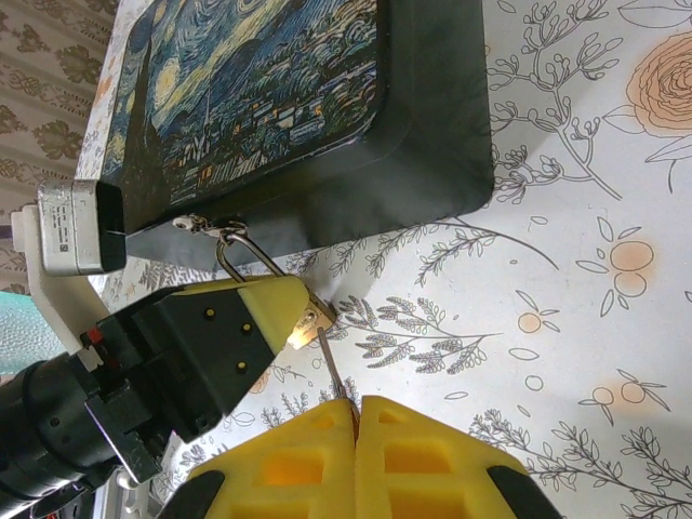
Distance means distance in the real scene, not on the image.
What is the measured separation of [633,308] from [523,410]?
54 millimetres

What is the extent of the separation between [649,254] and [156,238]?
230mm

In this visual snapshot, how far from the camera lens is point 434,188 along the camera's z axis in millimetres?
167

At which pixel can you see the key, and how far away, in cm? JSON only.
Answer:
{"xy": [332, 369], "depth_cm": 22.0}

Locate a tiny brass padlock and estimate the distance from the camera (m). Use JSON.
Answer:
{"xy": [315, 320], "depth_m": 0.224}

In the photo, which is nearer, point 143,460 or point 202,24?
point 143,460

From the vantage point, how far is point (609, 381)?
144 millimetres

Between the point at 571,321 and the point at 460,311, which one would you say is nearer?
the point at 571,321

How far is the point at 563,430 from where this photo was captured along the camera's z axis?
150 mm

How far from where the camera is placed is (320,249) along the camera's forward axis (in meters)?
0.253

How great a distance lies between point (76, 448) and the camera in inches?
7.12

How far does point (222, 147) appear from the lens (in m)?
0.181

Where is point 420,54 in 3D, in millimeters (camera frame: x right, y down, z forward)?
(24, -69, 141)

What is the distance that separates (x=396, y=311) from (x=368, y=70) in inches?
4.58

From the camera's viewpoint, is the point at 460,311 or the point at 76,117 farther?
the point at 76,117

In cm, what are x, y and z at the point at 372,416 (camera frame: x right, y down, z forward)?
(0.4, 3.0, 8.0)

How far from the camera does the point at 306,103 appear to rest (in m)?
0.146

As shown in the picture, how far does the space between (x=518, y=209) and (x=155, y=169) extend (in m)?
0.185

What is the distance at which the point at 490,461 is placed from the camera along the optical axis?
64mm
